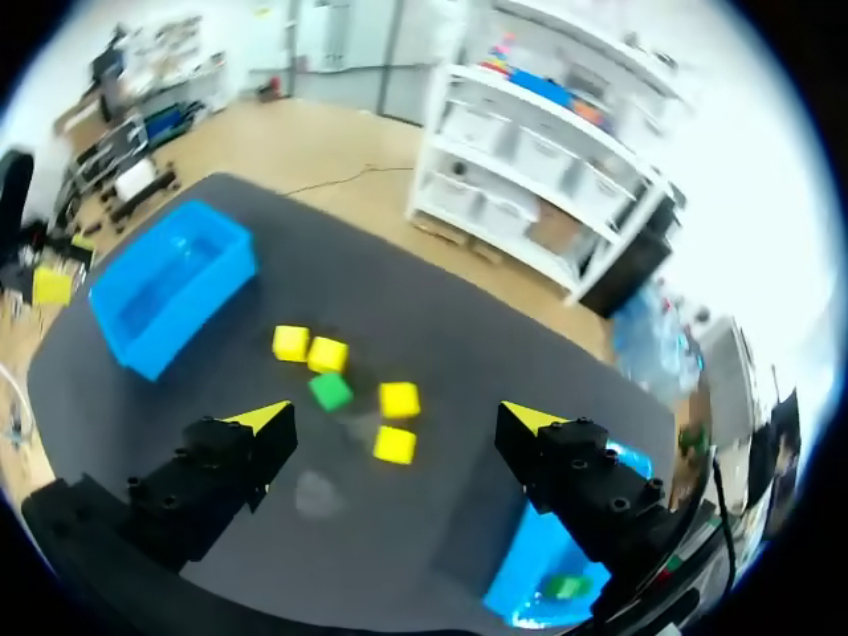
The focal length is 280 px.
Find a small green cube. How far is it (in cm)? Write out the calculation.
Position in the image: (331, 390)
Edge pixels: (320, 375), (341, 406)
Span in the image = sqrt((341 - 320)^2 + (406 - 375)^2) = 37 px
True span: about 3.7 cm
Depth = focal length * true span / span in the image = 280 * 3.7 / 37 = 28.0 cm
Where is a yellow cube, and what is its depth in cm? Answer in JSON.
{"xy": [395, 443], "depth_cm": 24.3}
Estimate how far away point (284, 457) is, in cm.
9.1
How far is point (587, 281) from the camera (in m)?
1.333
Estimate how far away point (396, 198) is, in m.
1.693
